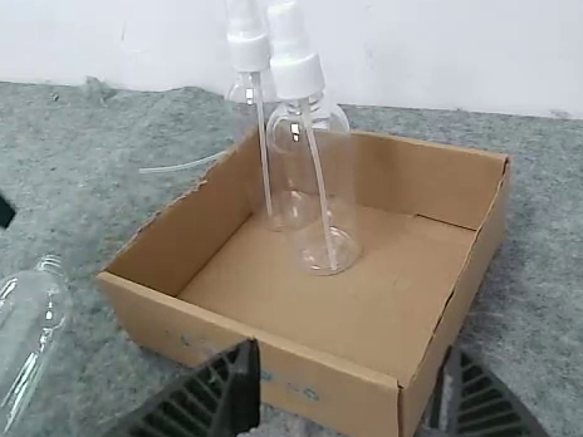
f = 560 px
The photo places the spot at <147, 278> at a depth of thirty-eight centimetres.
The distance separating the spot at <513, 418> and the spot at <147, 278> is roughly thirty-one centimetres.
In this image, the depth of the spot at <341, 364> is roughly twenty-six centimetres.
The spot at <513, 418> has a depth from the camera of ten centimetres.
